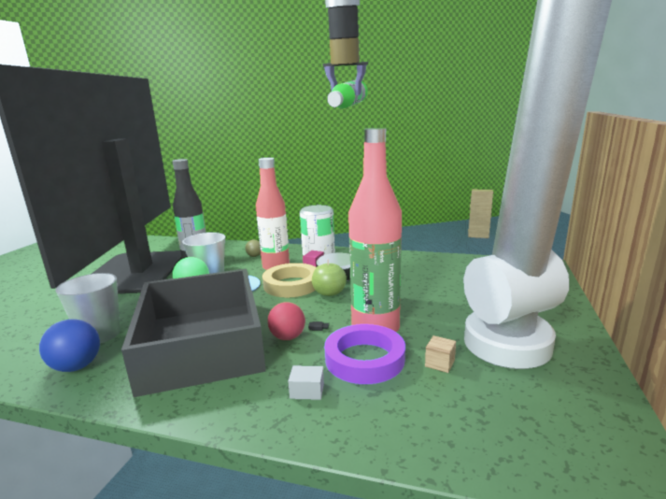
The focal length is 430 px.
Input: Estimate the real-world distance between the spot at <464, 492> and the spot at <194, 380>.
(A) 18.6cm
(B) 34.4cm
Output: B
Input: Work out how far the spot at <599, 489> is from the camera's viewpoint.
(A) 16.0cm
(B) 38.4cm
(C) 10.3cm
(D) 24.8cm
Output: B
Input: Looking at this photo, would you say the bottle at <375, 241> is nearer to the camera than the can at <318, 229>?
(A) No
(B) Yes
Output: B
Input: How far is the cup at <207, 251> from where the picture was taken?
(A) 49.3cm
(B) 84.6cm
Output: B
Input: Estimate the distance between the camera and the ball at <69, 345>.
(A) 55.8cm
(B) 251.1cm
(C) 92.2cm
(D) 152.1cm
Output: A
Input: What's the range from the camera to the spot at <564, 308>?
(A) 153.0cm
(B) 70.4cm
Output: B
